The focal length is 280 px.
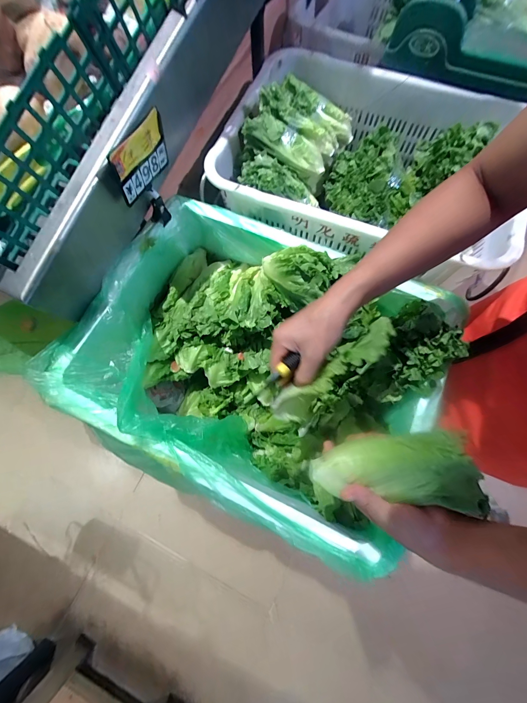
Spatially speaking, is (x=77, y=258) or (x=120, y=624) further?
(x=120, y=624)

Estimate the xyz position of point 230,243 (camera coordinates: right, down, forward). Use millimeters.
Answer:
(-68, -220, 564)

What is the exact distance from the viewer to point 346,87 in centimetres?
63.0

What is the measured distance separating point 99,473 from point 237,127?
119.5 cm

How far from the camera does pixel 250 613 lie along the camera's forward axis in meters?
0.909

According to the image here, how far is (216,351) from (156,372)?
0.137 meters

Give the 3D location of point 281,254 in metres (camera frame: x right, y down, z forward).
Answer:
(0.029, -0.166, 0.476)

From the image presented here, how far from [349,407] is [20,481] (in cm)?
120.0

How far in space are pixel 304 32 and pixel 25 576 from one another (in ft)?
5.748

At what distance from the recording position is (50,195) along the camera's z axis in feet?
1.411

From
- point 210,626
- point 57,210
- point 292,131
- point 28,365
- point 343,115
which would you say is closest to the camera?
point 57,210

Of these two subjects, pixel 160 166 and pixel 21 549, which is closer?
pixel 160 166

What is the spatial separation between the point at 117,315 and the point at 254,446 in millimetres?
387

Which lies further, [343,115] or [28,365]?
[343,115]

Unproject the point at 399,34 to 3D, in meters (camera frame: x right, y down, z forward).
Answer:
(0.265, -0.622, 0.540)

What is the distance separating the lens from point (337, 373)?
0.993ft

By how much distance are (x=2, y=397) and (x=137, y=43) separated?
1.261 metres

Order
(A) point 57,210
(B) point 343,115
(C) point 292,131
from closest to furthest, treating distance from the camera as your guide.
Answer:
(A) point 57,210
(C) point 292,131
(B) point 343,115

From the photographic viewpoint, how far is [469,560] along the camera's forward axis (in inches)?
10.42

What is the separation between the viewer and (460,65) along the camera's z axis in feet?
1.781

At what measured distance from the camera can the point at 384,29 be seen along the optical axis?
61.2cm

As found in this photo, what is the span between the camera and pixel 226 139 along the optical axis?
561 mm

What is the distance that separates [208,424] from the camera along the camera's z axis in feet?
1.555
